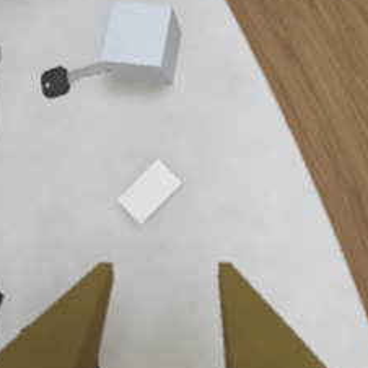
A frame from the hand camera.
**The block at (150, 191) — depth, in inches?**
9.3 in

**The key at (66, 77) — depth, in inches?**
10.0 in

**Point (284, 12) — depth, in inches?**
33.4 in

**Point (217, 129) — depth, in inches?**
9.6 in

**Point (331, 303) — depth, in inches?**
9.3 in

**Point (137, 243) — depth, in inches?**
9.9 in

